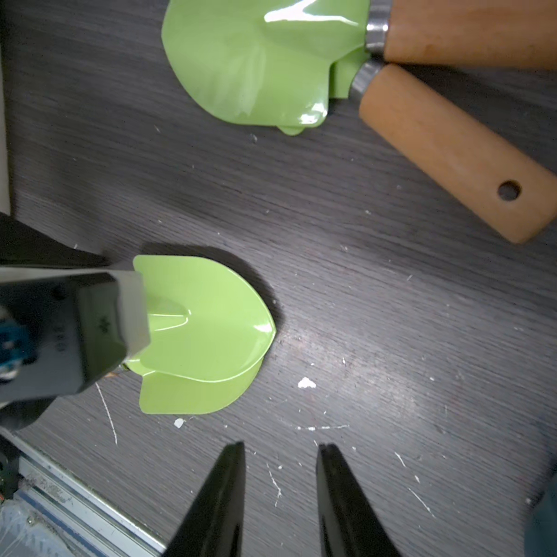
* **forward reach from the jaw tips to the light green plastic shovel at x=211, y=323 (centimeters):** 10
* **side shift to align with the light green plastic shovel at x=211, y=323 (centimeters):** left by 5
